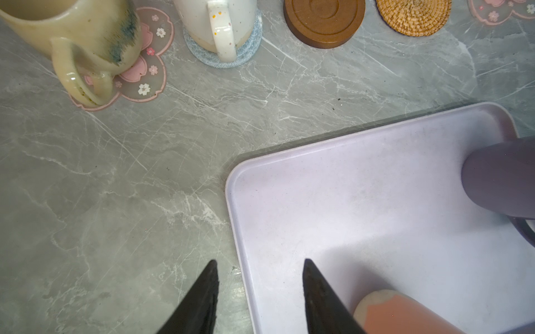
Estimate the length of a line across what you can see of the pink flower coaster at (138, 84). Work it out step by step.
Actual size ≈ 13.4 cm
Edge pixels: (106, 107), (171, 21)
Size in the image = √((171 - 106)² + (107 - 21)²) = 108 px
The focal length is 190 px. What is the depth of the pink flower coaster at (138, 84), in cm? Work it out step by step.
Depth = focal length · actual size / size in the image = 190 · 13.4 / 108 = 23.6 cm
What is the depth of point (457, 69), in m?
0.262
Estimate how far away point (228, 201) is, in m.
0.216
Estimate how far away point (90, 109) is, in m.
0.232
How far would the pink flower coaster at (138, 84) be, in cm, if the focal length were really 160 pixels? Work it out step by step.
Depth = focal length · actual size / size in the image = 160 · 13.4 / 108 = 19.9 cm
